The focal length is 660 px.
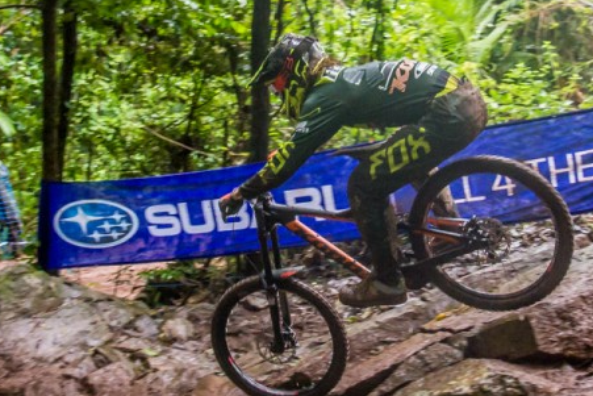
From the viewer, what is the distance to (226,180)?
242 inches

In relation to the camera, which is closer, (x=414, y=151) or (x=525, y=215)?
(x=414, y=151)

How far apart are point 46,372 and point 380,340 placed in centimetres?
248

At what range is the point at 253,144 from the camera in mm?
6586

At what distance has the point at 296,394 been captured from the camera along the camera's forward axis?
451cm

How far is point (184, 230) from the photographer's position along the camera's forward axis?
6316mm

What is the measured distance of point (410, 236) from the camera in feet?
13.8

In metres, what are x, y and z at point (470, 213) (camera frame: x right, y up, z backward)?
(1.36, -0.11, -5.17)

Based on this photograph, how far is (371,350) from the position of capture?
4.88 metres

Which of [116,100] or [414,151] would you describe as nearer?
[414,151]

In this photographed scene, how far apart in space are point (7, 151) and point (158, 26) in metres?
7.26

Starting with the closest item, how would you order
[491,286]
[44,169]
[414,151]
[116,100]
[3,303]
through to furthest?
[414,151], [491,286], [3,303], [44,169], [116,100]

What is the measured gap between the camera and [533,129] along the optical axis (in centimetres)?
566

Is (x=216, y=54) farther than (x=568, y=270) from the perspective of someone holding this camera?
Yes

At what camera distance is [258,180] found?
13.8 ft

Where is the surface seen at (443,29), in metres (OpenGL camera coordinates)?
(2.31, 2.64, -10.10)

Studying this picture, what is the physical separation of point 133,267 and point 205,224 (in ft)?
7.62

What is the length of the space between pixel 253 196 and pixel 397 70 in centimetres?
121

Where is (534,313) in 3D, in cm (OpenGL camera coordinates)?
(142, -68, -402)

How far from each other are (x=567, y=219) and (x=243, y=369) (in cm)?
248

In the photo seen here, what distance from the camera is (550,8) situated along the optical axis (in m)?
11.0

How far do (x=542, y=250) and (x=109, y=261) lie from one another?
12.8ft

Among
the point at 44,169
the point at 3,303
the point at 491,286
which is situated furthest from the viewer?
the point at 44,169
